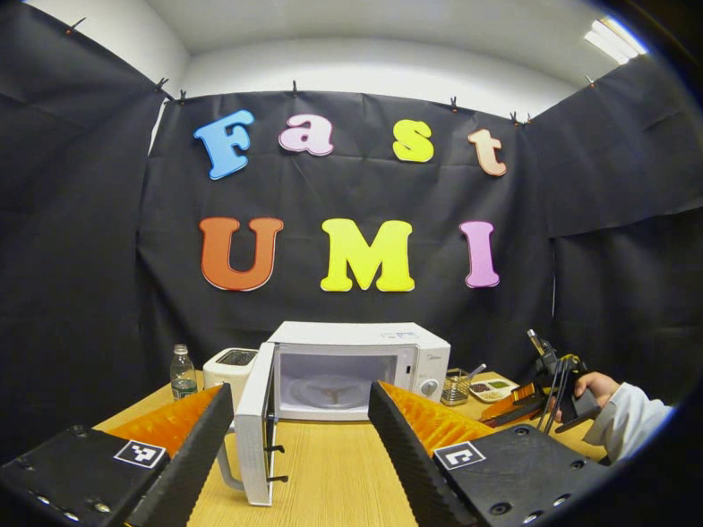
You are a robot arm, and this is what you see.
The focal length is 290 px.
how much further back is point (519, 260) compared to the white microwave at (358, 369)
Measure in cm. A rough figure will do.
39 centimetres
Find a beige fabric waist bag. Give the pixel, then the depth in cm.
Not in view
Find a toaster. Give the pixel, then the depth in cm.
(229, 366), 55 centimetres
